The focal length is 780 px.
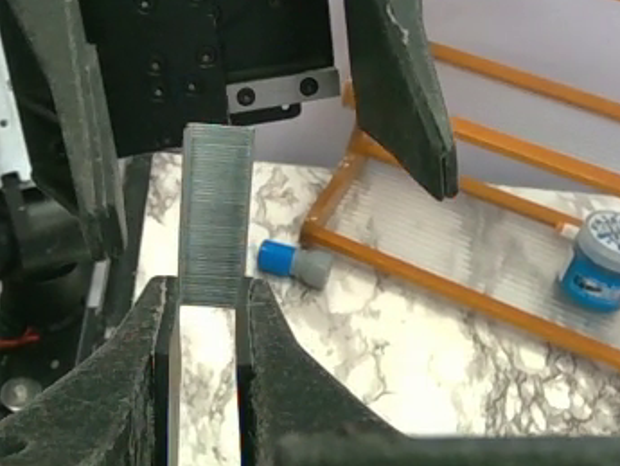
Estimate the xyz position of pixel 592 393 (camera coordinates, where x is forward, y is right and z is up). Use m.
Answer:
(0.682, 0.235, -0.133)

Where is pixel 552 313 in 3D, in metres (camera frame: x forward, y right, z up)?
(0.745, 0.222, -0.074)

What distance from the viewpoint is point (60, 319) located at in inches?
24.10

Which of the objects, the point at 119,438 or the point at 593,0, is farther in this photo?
the point at 593,0

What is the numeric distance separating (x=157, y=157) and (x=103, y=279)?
202 mm

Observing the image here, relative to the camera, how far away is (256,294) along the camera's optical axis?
0.130 metres

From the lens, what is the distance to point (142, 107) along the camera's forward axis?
0.736ft

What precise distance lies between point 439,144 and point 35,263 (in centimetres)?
43.0

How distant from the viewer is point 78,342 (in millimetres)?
611

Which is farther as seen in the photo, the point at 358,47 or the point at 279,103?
the point at 279,103

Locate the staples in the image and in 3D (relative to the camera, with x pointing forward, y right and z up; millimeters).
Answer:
[216,209], at (138, -17, 4)

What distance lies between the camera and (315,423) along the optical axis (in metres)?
0.082

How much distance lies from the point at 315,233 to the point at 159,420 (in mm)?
643

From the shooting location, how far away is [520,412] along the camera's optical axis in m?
0.652

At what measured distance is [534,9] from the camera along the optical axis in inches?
31.25

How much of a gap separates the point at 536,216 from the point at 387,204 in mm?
152

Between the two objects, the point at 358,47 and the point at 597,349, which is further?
the point at 597,349

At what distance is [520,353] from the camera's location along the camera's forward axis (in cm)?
70.3
